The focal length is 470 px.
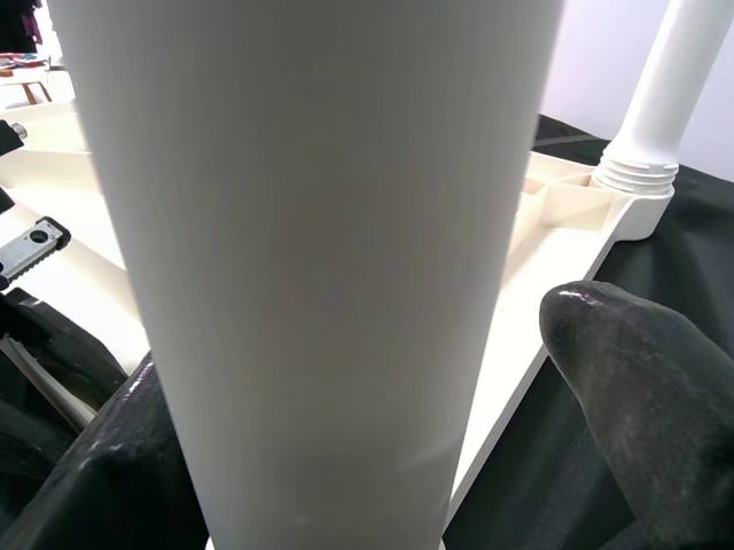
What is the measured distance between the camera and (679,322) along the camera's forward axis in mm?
70

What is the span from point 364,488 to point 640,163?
36.8 centimetres

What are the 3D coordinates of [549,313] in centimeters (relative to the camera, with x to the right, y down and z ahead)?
(3.6, 0.8, 9.0)

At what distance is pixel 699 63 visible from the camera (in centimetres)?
31.6

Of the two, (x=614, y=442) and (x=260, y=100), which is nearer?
(x=260, y=100)

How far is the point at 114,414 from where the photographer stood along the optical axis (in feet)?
0.21

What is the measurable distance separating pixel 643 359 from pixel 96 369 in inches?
7.38

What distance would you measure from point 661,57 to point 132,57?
1.282 feet

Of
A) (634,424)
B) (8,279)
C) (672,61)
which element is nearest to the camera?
(634,424)

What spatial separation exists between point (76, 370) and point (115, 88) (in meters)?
0.17

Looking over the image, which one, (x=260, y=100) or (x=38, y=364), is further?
(x=38, y=364)

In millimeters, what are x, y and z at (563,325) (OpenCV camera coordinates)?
(36, 10, 85)

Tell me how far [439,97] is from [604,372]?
0.05 meters

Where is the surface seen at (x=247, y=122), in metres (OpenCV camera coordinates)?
(-0.010, -0.012, 0.039)

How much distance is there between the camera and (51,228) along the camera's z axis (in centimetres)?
19.1

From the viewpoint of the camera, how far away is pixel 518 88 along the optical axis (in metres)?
0.05

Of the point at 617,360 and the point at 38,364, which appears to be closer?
the point at 617,360

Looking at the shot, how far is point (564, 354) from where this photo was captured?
3.35 inches

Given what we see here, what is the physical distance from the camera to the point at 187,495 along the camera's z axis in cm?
6.1

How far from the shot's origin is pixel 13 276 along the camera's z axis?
0.16 meters

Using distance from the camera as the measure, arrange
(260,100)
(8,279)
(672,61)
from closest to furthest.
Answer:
(260,100) < (8,279) < (672,61)

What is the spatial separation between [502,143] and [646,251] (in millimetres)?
384

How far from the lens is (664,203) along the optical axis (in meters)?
0.35
